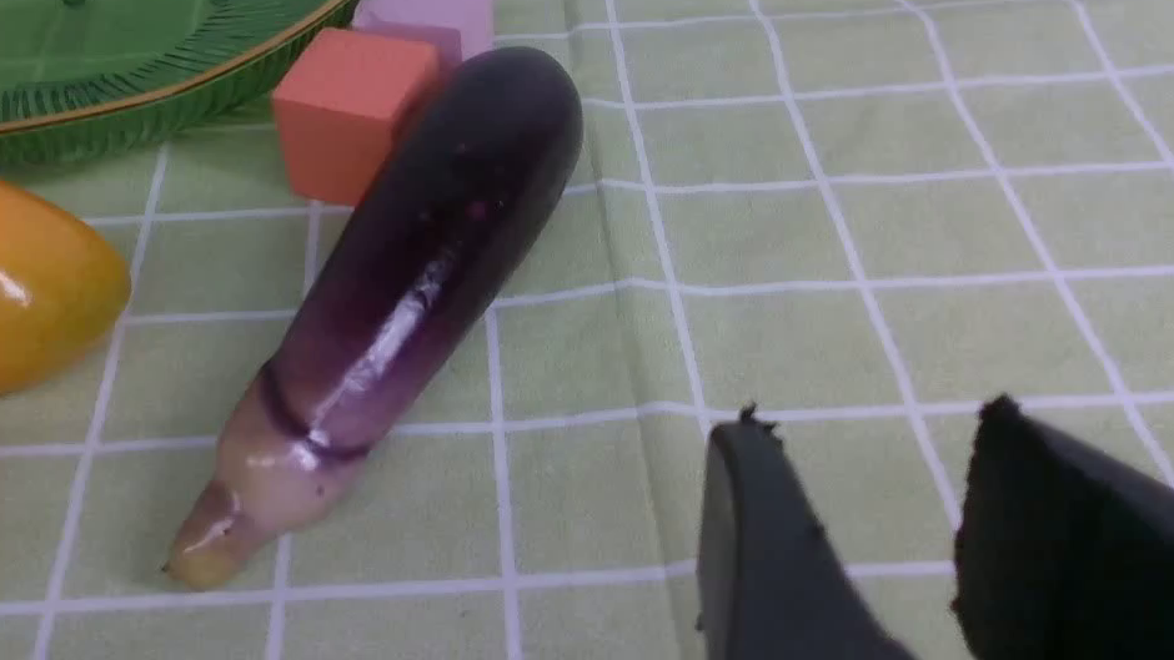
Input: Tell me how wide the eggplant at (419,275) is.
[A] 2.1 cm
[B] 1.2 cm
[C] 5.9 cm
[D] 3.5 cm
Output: D
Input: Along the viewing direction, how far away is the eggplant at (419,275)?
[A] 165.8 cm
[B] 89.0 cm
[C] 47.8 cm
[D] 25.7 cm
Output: D
